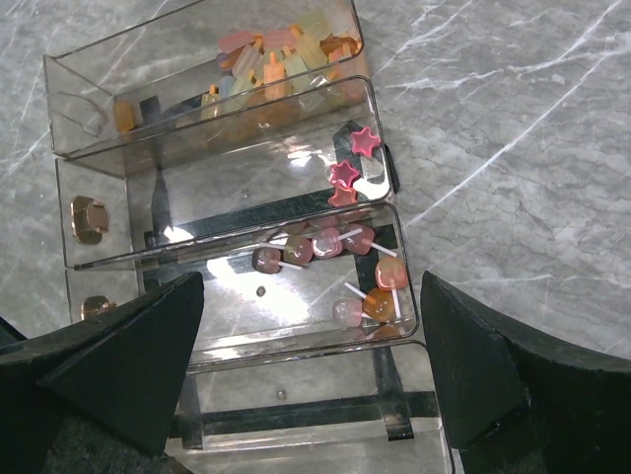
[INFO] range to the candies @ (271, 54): 11.6 inches
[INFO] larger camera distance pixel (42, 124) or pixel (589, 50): Pixel (42, 124)
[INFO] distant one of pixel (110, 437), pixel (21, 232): Pixel (21, 232)
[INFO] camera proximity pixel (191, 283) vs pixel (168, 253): Pixel (191, 283)
